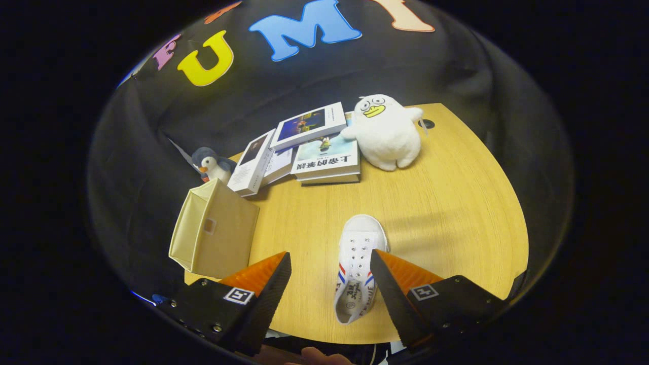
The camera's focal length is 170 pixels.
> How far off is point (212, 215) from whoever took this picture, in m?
0.310 meters
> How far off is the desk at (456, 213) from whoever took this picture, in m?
0.266 meters
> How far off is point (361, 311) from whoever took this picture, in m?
0.189 meters
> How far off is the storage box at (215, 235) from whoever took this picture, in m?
0.305 meters
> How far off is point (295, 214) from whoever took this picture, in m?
0.411 meters
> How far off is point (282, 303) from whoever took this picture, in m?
0.270 meters
